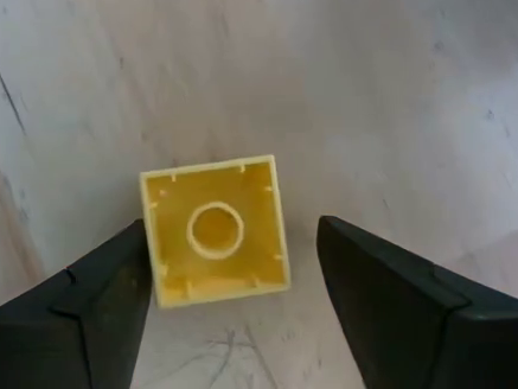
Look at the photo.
claw alignment to the small yellow brick: left: 1.0 cm; up: 1.6 cm
